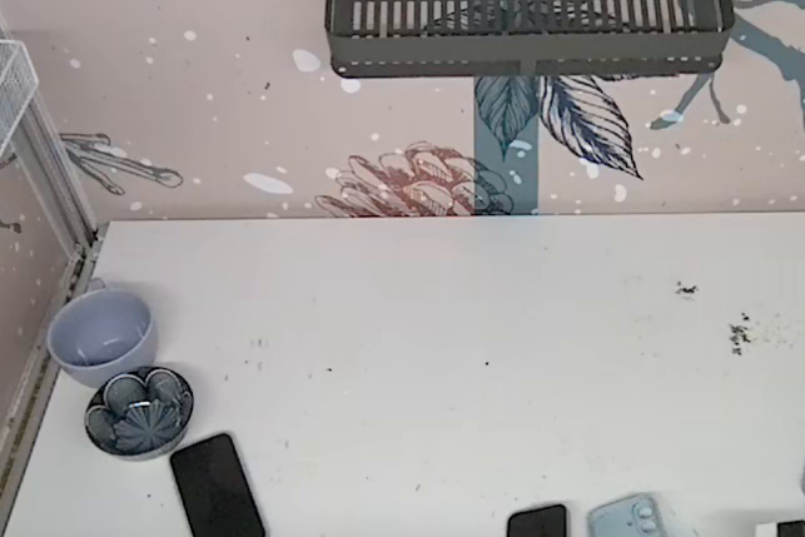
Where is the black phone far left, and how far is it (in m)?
(225, 520), 0.958 m
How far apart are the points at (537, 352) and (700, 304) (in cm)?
22.8
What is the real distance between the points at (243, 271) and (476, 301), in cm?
32.1
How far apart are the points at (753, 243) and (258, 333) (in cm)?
66.4
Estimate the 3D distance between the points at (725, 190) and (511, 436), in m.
0.495
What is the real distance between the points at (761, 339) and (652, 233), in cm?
21.0
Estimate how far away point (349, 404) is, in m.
1.062
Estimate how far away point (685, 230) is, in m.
1.234
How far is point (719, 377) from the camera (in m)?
1.094
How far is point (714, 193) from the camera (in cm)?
127.5
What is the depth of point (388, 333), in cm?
113.4
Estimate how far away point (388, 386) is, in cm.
108.0
